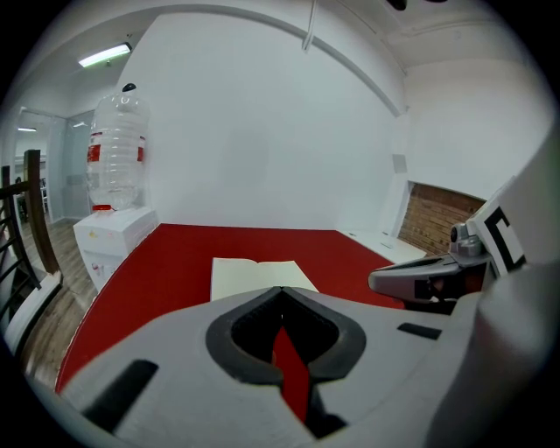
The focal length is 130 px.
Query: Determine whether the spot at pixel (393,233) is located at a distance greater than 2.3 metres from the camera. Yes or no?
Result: No
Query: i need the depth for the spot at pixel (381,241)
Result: 0.984 metres
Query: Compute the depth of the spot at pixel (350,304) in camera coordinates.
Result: 0.065 metres
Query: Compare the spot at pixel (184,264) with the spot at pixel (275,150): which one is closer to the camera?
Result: The spot at pixel (184,264)
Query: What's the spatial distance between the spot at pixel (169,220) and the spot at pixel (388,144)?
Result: 1.888 metres
